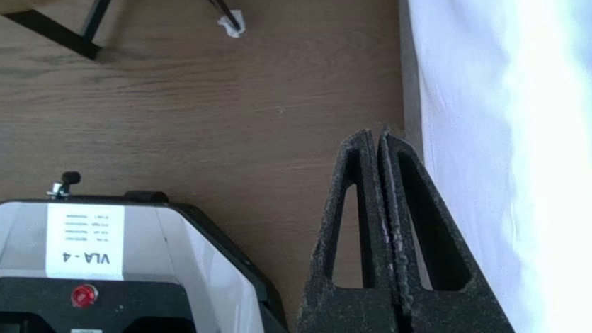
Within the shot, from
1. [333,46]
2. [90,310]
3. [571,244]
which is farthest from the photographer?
[333,46]

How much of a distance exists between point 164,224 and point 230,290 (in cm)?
13.6

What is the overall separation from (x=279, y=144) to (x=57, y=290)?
47.3 centimetres

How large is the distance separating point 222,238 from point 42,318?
277 millimetres

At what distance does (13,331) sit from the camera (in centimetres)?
73.4

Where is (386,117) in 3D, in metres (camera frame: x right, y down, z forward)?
(0.188, -0.101, 0.936)

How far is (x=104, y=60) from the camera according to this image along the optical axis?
3.409 feet

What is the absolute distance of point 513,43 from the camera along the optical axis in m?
0.236

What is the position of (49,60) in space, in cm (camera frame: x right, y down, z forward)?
(-53.8, -23.3, 104.7)

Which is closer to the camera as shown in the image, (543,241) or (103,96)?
(543,241)

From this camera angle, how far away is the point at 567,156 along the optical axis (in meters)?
0.226

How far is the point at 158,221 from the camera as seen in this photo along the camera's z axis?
0.689 metres

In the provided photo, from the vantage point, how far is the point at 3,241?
718 mm

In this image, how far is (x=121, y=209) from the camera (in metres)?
0.696

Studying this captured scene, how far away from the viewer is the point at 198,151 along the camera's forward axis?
3.258ft

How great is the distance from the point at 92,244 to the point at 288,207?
37.5cm

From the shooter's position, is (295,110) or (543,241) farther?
(295,110)

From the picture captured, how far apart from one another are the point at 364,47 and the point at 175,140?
17.56 inches

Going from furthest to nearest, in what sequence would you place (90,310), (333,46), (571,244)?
(333,46) → (90,310) → (571,244)

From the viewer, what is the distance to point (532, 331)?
23.8cm

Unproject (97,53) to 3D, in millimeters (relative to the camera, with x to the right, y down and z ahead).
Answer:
(-434, -248, 1040)

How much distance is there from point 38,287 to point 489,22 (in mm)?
700

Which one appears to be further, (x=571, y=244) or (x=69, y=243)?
(x=69, y=243)
